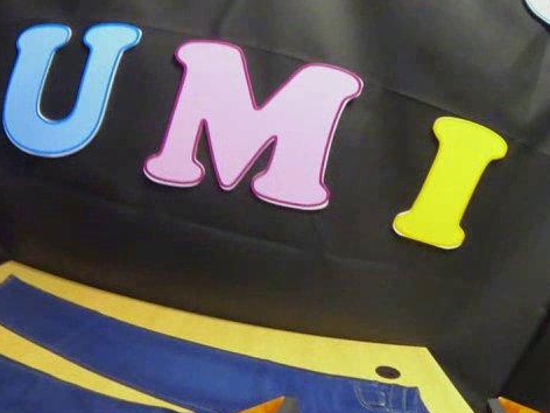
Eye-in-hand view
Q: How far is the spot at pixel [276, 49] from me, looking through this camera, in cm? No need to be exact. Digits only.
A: 56
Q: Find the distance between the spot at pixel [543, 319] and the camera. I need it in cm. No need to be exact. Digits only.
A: 64
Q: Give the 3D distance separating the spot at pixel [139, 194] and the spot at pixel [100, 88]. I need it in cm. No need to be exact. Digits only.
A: 23
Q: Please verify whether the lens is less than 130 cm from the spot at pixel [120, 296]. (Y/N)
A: Y.
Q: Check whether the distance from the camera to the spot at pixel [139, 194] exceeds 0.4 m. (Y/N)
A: Y.
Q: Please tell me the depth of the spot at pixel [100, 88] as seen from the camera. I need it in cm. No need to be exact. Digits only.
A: 59
